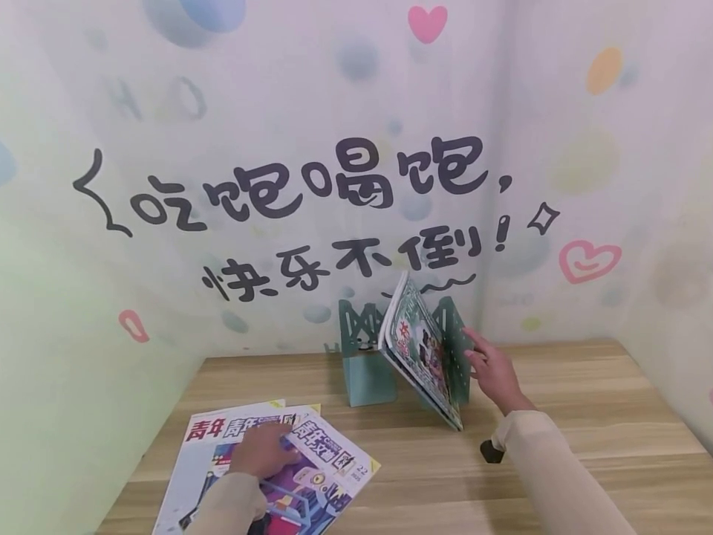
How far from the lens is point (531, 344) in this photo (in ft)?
2.759

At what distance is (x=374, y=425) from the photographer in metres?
0.690

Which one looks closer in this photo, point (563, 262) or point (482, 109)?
point (482, 109)

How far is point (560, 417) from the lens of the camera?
65.3 centimetres

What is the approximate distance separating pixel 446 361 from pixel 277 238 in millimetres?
459

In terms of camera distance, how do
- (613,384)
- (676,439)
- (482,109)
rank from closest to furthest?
(482,109) < (676,439) < (613,384)

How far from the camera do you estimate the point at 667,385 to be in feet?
2.083

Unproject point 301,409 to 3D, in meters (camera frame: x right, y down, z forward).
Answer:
(-0.110, 0.318, 0.742)

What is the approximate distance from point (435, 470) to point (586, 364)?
45.1 centimetres

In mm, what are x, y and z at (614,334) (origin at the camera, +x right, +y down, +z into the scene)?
(621, 181, 782)

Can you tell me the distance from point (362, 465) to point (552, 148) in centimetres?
68.0

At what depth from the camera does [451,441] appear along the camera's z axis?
2.099 feet

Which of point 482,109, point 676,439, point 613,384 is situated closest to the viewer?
point 482,109

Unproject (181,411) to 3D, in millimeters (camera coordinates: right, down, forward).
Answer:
(-352, 323, 776)

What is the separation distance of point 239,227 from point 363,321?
1.100ft

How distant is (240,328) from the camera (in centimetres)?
84.7

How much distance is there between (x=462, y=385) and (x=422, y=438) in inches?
5.76

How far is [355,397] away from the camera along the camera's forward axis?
739 mm

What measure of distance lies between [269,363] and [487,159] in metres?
0.694

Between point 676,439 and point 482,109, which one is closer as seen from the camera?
point 482,109

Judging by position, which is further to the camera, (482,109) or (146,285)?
(146,285)

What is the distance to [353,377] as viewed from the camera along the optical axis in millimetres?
788

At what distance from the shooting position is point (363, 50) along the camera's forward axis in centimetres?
48.3
